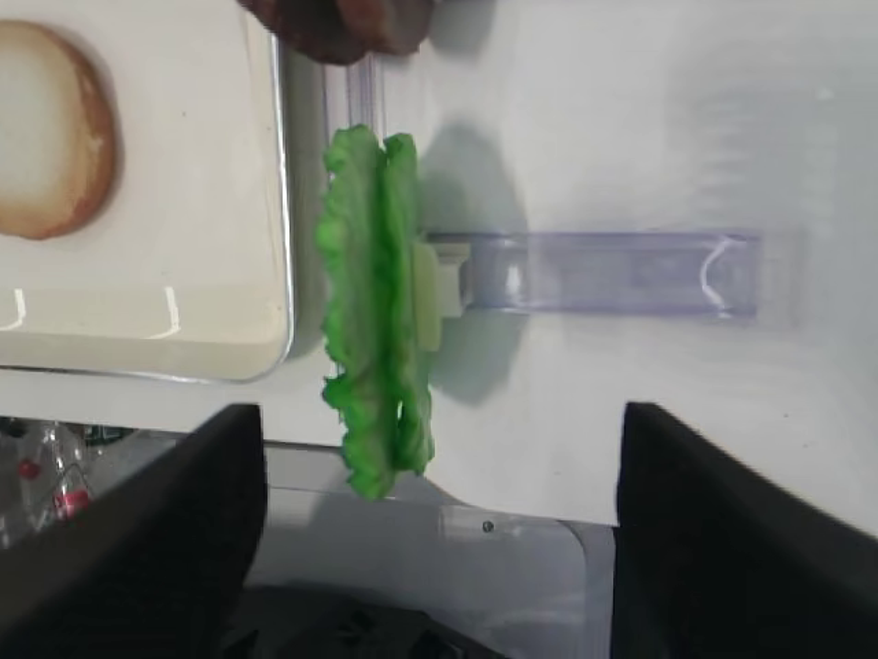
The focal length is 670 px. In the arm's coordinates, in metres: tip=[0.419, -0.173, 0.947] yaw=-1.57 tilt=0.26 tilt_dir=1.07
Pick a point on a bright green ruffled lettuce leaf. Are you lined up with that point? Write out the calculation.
Bright green ruffled lettuce leaf: pixel (366, 227)
Going straight down, the gripper lands at: (530, 272)
Gap right in the picture: about -0.037 m
Gap up in the picture: about 0.030 m
Picture right, in the arm's axes = (cos(yaw), sin(yaw)) = (cos(-1.57), sin(-1.57)) = (0.001, -1.000)
Picture up, in the arm's axes = (-sin(yaw), cos(yaw)) = (1.000, 0.001)
Move = gap right * picture right + gap up * picture up = -0.037 * (0.001, -1.000) + 0.030 * (1.000, 0.001) = (0.030, 0.037) m
Goal = tip + move = (0.419, -0.173) + (0.030, 0.037) = (0.449, -0.136) m
Distance to move = sqrt(0.030^2 + 0.037^2) = 0.048 m
Lined up (within 0.02 m)? 0.048 >= 0.02, so no
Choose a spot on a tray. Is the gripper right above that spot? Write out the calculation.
Tray: pixel (172, 287)
Going straight down, the gripper lands at: (530, 272)
Gap right in the picture: about -0.166 m
Gap up in the picture: about -0.016 m
Picture right, in the arm's axes = (cos(yaw), sin(yaw)) = (cos(-1.57), sin(-1.57)) = (0.001, -1.000)
Picture up, in the arm's axes = (-sin(yaw), cos(yaw)) = (1.000, 0.001)
Move = gap right * picture right + gap up * picture up = -0.166 * (0.001, -1.000) + (-0.016) * (1.000, 0.001) = (-0.016, 0.166) m
Goal = tip + move = (0.419, -0.173) + (-0.016, 0.166) = (0.403, -0.007) m
Distance to move = sqrt((-0.016)^2 + 0.166^2) = 0.167 m
Lined up (within 0.02 m)? 0.167 >= 0.02, so no
